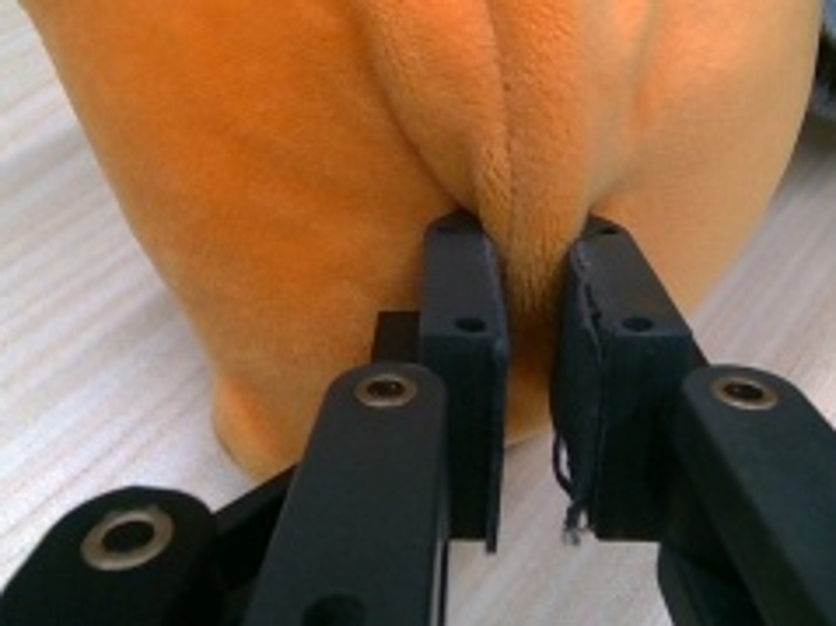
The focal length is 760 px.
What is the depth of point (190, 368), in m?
0.153
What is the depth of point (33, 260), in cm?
16.7
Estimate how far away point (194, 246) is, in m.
0.098
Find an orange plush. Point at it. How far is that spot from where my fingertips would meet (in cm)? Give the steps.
Where the fingertips would meet: at (519, 288), depth: about 11.4 cm
Orange plush: at (414, 64), depth: about 8.2 cm
Ahead = object depth - fingertip depth = 8.2 - 11.4 = -3.2 cm
Right of the fingertips: about -1.4 cm
Down from the fingertips: about -2.6 cm
Distance = sqrt(ahead^2 + right^2 + down^2) = sqrt((-3.2)^2 + (-1.4)^2 + (-2.6)^2) = 4.4 cm
